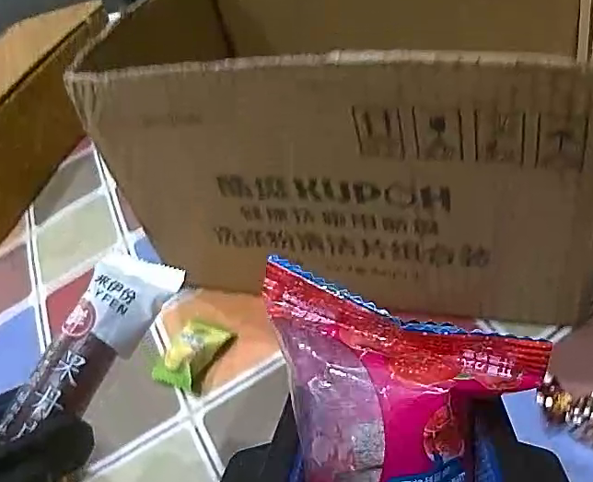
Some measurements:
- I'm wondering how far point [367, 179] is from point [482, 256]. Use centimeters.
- ~6.0 cm.
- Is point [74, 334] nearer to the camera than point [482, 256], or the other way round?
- Point [74, 334].
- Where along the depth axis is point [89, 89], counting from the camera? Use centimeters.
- ~22.9 cm.
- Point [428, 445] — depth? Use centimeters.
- ~9.3 cm.
